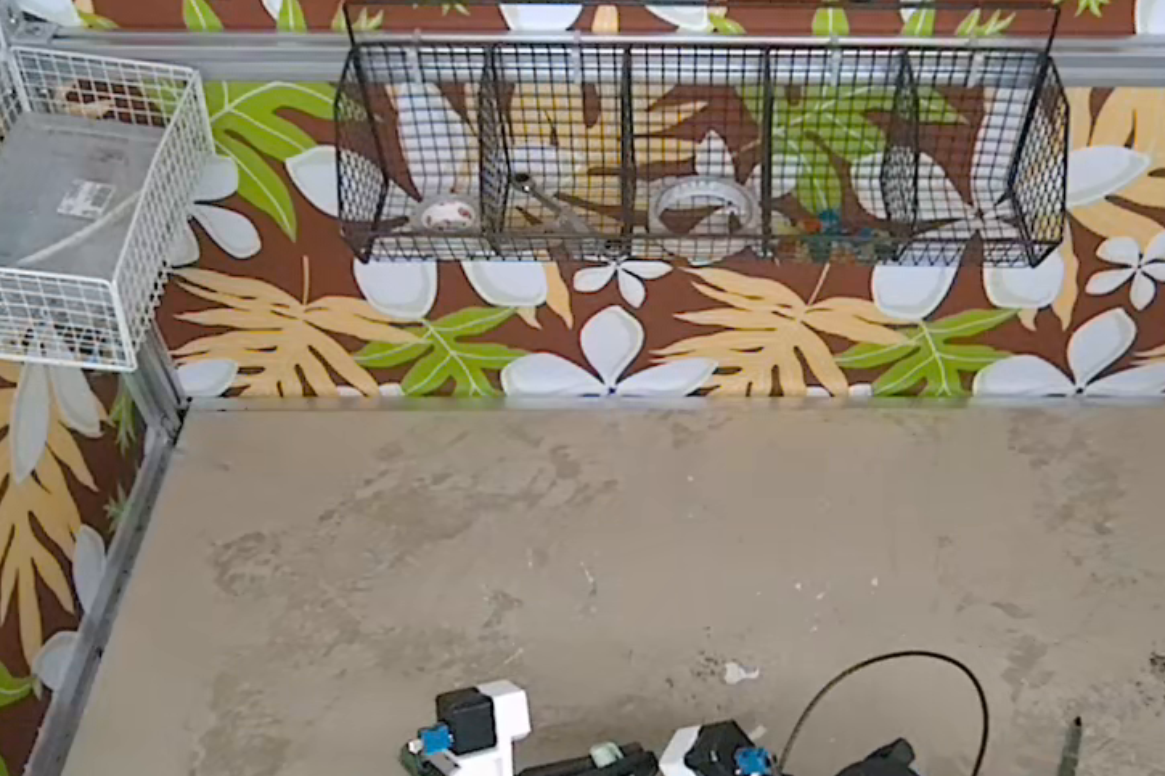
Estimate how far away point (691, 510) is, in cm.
114.3
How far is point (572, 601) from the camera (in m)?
1.075
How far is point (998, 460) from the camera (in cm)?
118.3
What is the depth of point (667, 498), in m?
1.151
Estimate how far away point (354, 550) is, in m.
1.115
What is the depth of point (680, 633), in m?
1.054
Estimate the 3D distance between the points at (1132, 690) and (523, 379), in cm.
67.1
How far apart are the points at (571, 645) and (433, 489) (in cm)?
23.9
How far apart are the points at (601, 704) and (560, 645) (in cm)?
6.7
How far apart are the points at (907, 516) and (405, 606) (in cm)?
48.2
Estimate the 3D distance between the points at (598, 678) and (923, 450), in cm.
41.5
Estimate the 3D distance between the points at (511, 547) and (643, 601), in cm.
14.3
